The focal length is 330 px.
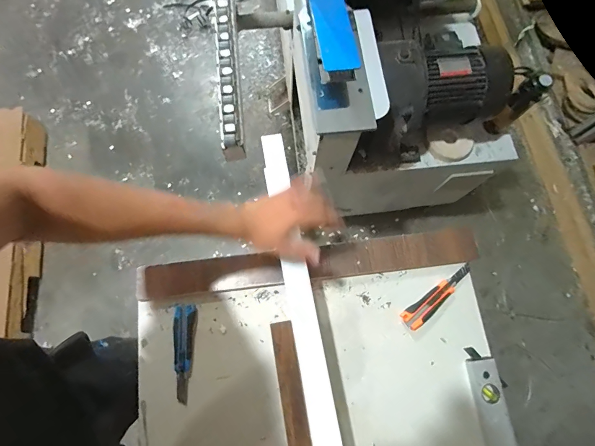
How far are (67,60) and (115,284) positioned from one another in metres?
1.199

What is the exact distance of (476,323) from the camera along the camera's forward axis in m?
0.697

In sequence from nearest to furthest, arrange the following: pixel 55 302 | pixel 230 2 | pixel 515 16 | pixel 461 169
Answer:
pixel 230 2 < pixel 461 169 < pixel 55 302 < pixel 515 16

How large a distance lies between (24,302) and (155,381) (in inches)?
40.07

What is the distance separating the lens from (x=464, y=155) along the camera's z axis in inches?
40.76

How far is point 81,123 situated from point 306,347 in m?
1.598

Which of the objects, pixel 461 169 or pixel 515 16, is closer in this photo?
pixel 461 169

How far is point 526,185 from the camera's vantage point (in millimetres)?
1598

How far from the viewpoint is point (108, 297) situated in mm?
1379

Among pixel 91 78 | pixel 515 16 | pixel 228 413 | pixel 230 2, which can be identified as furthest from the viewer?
pixel 515 16

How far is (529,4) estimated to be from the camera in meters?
1.873

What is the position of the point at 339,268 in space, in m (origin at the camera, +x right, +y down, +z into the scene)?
(0.087, 0.096, 0.699)

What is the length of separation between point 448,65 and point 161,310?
35.66 inches

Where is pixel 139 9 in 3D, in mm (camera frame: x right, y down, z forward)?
(-856, -1158, 1810)

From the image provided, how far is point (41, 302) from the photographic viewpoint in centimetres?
137.7

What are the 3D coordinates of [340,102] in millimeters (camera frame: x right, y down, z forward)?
(109, -307, 848)

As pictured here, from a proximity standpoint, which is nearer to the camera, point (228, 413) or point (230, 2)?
point (228, 413)

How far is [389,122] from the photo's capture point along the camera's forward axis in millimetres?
885

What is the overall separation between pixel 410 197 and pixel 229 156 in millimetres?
789

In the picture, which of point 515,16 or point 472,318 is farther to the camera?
point 515,16

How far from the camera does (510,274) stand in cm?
146.7

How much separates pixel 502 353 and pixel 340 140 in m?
1.199

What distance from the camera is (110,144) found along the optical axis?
159.4 cm
